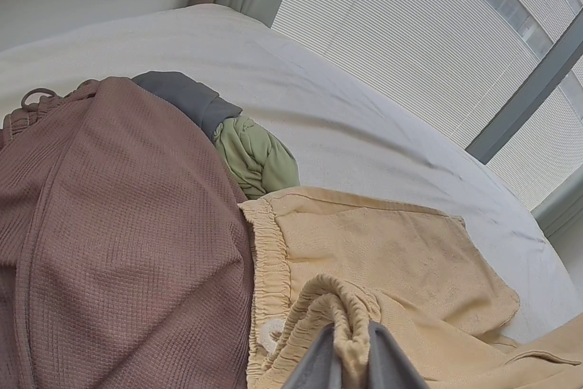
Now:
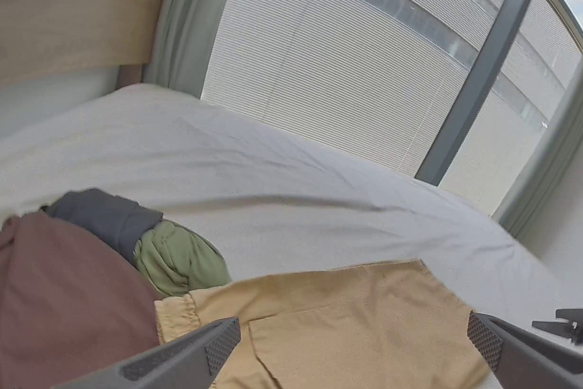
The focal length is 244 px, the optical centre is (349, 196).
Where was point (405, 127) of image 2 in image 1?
[465, 100]
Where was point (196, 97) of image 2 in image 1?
[267, 26]
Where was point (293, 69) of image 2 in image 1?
[367, 17]
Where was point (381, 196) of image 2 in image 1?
[432, 157]
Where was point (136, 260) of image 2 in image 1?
[216, 140]
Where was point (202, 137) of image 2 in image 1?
[273, 61]
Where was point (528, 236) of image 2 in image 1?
[560, 241]
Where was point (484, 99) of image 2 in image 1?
[550, 92]
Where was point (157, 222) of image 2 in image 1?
[238, 114]
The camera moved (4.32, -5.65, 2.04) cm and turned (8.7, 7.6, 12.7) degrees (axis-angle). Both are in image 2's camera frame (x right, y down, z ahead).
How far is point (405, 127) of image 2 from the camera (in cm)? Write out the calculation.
Same point in image 1: (465, 100)
Lens distortion: too large to triangulate
Depth ~ 138.9 cm
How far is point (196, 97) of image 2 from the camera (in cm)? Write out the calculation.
Same point in image 1: (267, 26)
Lens distortion: too large to triangulate
Depth ~ 92.4 cm
